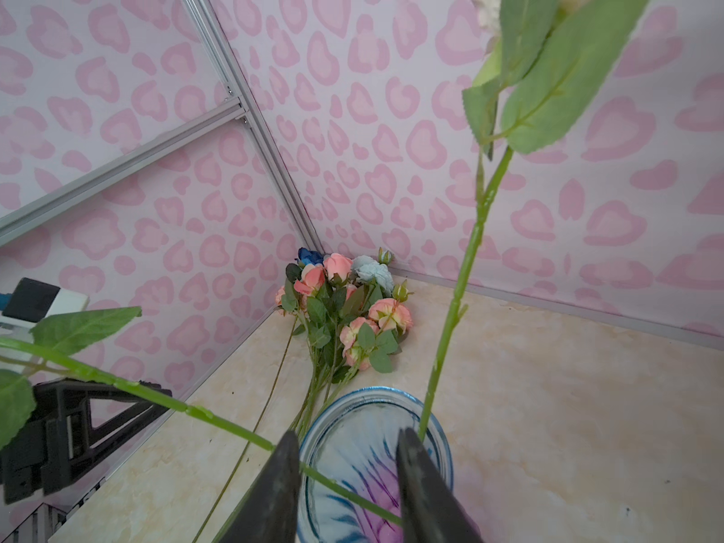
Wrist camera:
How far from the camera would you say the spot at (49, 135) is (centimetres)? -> 46.2 cm
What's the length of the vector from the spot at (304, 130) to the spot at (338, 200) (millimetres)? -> 154 mm
